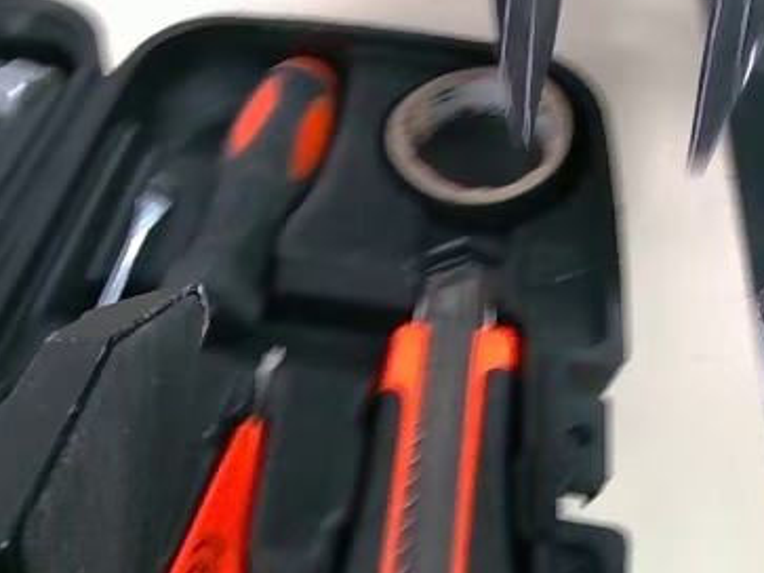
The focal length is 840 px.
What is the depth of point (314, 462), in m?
0.172
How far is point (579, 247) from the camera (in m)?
0.207
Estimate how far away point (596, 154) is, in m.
0.220
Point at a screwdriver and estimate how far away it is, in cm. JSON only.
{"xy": [278, 137], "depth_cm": 22.5}
